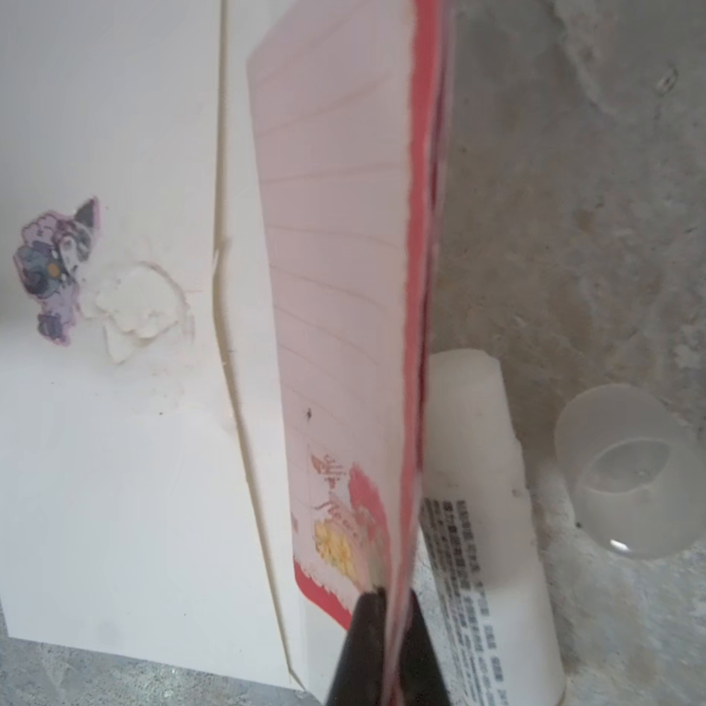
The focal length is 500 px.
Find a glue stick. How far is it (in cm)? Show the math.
Position in the image: (483, 551)
Edges: (429, 563), (537, 543)
Span in pixels = √((537 - 429)² + (563 - 543)²) = 110 px
Actual span ≈ 2.4 cm
Depth = focal length × actual span / span in pixels = 500 × 2.4 / 110 = 10.9 cm
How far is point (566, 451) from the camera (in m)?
0.120
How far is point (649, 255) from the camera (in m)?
0.106
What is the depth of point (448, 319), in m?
0.119
